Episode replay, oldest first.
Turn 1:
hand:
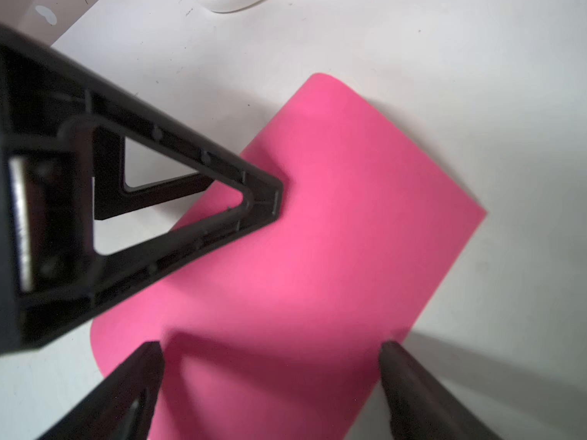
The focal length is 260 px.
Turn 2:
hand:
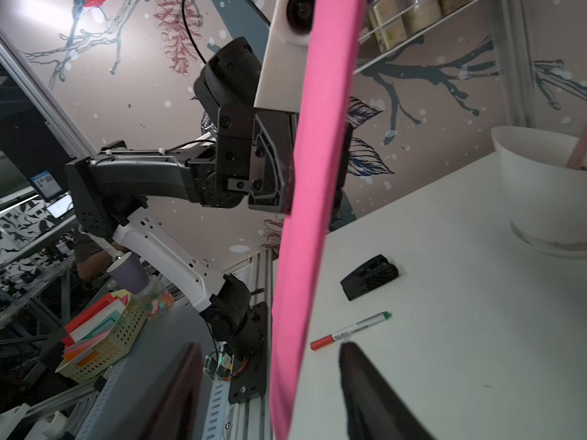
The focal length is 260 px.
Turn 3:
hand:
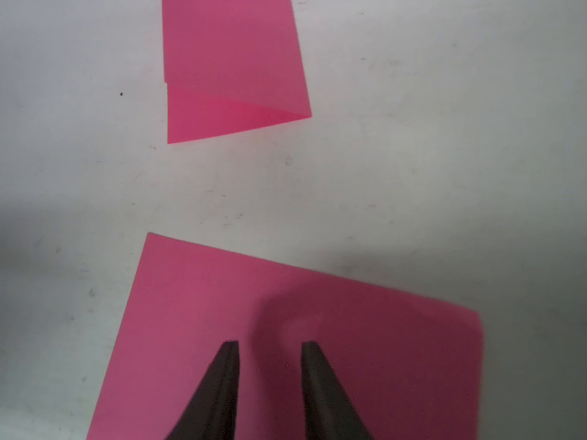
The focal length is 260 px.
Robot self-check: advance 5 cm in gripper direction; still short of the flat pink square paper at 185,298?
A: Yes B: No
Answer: B: No
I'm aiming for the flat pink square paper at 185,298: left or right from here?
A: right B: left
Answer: B: left
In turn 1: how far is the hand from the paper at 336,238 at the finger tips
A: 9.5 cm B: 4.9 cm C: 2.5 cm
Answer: B: 4.9 cm
